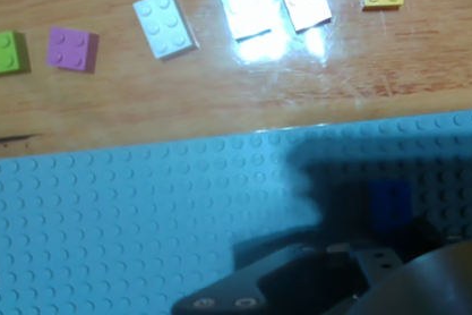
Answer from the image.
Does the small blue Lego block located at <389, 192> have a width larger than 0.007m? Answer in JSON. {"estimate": true}
